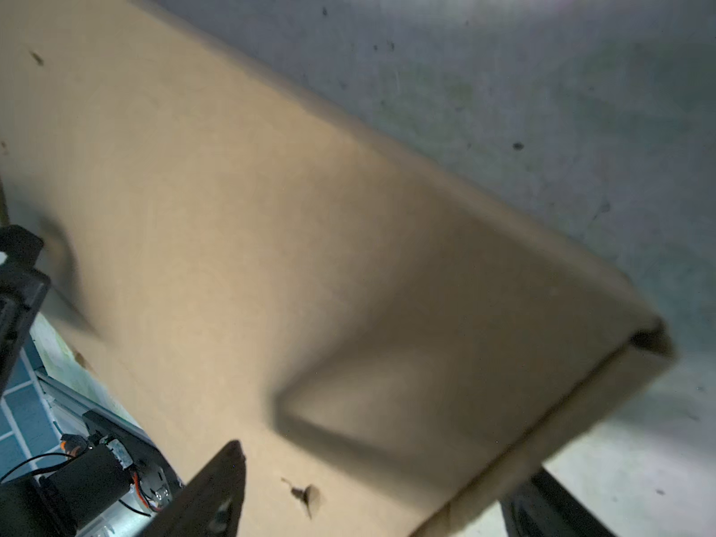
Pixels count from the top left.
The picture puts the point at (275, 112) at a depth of 7.1cm.
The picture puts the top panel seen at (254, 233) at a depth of 8.4cm.
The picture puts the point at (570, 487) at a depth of 11.0cm.
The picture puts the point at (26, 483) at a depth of 28.2cm.
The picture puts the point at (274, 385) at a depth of 10.2cm.
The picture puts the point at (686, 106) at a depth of 7.2cm.
